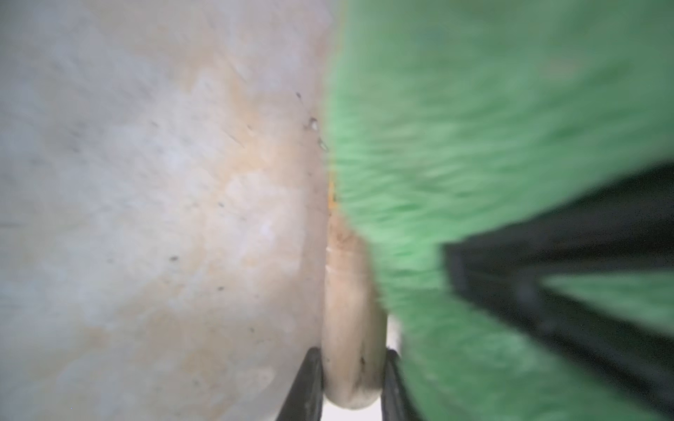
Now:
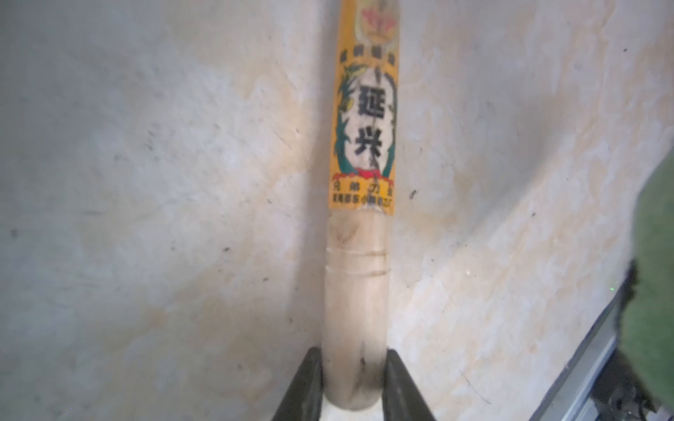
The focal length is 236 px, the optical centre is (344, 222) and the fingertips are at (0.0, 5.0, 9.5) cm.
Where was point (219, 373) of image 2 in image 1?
[173, 391]
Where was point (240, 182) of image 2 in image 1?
[186, 184]
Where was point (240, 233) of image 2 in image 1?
[188, 240]
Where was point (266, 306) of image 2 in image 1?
[223, 317]
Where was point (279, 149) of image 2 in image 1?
[230, 148]
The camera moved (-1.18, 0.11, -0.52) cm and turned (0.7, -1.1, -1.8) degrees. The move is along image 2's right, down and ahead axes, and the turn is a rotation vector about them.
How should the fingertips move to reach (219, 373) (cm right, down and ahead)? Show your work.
Match in image 1: (173, 391)
Lens distortion: small
Corrected for the turn = (173, 391) rotated by (-0.7, 1.1, 1.8) degrees = (173, 388)
Shift in x = 173 − 219 = -46 px
Pixels from centre = 173 − 344 = -171 px
Depth = (focal length × move right − pixels from centre × move ahead) / shift = (236 × (-1.18) − (-171) × (-0.52)) / (-46) = (-278.48 − 88.92) / (-46) = -367.4 / (-46) = 8.0 cm
Right of the camera ≈ -4.3 cm
Down from the camera ≈ 4.8 cm
From the fingertips = (right, down, depth) − fingertips = (-4.3, 4.8, 8.0) − (0.0, 5.0, 9.5) = (-4.3, -0.2, -1.5) cm
Between the fingers? maybe
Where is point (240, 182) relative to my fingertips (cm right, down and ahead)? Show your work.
Match in image 1: (186, 184)
Lens distortion: small
Corrected for the turn = (186, 184) rotated by (-0.7, 1.1, 1.8) degrees = (194, 183)
Shift in x = 194 − 240 = -46 px
Pixels from centre = 194 − 344 = -150 px
Depth = (focal length × move right − pixels from centre × move ahead) / shift = (236 × (-1.18) − (-150) × (-0.52)) / (-46) = (-278.48 − 78) / (-46) = -356.48 / (-46) = 7.7 cm
Right of the camera = (x − centre x) × depth / focal length = (240 − 344) × 7.7 / 236 = -3.4 cm
Down from the camera = (y − centre y) × depth / focal length = (182 − 222) × 7.7 / 236 = -1.3 cm
From the fingertips = (right, down, depth) − fingertips = (-3.4, -1.3, 7.7) − (0.0, 5.0, 9.5) = (-3.4, -6.3, -1.8) cm
Between the fingers? no
